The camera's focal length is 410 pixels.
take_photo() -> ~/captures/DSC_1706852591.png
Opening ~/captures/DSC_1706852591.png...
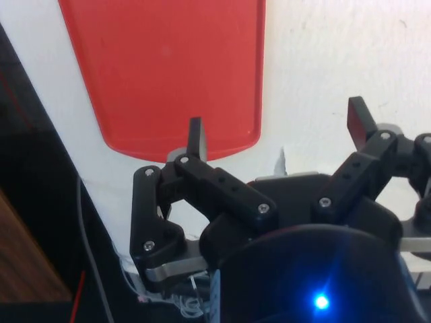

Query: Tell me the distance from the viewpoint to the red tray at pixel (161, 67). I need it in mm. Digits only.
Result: 597
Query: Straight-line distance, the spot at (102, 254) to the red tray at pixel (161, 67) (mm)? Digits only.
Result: 841
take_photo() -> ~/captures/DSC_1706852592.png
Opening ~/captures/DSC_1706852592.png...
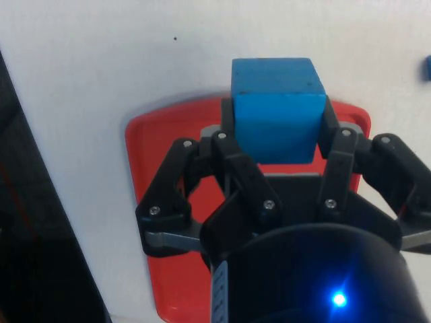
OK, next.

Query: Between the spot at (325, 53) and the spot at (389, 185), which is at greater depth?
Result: spot at (325, 53)
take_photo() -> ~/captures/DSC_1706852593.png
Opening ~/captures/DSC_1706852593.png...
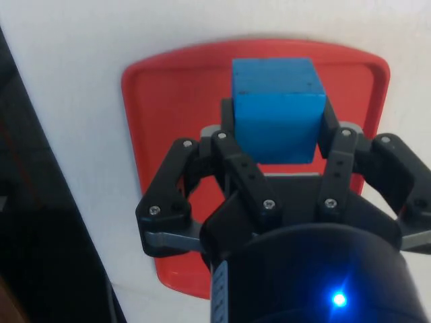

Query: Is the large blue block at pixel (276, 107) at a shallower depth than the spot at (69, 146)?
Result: Yes
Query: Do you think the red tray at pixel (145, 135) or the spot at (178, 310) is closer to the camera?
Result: red tray at pixel (145, 135)
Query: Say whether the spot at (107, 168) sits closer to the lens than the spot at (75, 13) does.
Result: No
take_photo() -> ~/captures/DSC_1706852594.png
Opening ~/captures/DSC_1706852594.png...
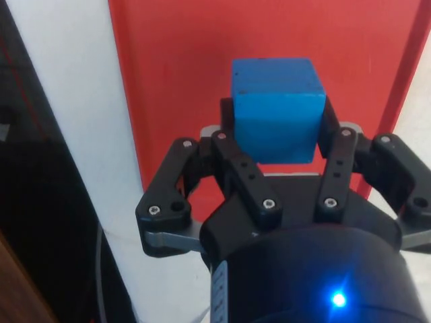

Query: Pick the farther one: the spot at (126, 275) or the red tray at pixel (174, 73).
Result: spot at (126, 275)
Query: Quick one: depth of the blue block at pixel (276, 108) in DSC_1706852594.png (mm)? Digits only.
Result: 194
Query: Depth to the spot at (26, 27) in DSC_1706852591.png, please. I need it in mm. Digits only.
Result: 559
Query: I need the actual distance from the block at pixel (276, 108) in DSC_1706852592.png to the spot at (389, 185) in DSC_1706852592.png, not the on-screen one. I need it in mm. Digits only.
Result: 62
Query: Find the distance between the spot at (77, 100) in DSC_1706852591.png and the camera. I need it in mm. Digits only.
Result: 643
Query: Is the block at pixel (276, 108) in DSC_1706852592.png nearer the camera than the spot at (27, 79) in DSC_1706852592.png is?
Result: Yes
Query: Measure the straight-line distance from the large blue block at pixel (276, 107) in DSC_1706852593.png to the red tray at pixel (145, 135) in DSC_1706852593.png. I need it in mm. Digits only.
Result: 275
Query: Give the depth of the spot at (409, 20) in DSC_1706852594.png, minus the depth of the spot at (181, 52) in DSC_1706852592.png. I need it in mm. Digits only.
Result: -60
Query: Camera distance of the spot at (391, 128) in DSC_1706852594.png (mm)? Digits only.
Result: 401
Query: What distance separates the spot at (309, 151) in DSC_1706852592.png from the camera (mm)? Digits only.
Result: 213
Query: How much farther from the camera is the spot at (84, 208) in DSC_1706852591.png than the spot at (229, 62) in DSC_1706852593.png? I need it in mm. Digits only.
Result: 1059
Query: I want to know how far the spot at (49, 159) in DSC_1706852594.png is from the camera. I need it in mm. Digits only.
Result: 1550
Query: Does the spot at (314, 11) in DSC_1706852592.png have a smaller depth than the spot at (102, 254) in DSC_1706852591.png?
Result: Yes
